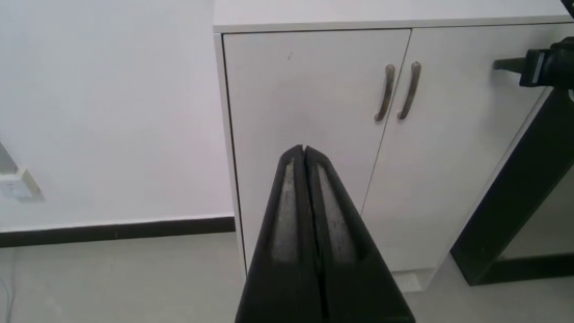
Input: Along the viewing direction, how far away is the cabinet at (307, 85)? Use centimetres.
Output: 46.3 centimetres
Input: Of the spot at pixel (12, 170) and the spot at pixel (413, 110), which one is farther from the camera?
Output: The spot at pixel (12, 170)
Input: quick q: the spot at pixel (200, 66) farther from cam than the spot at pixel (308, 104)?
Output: Yes
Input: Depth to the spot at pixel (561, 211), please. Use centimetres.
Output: 76.4 centimetres
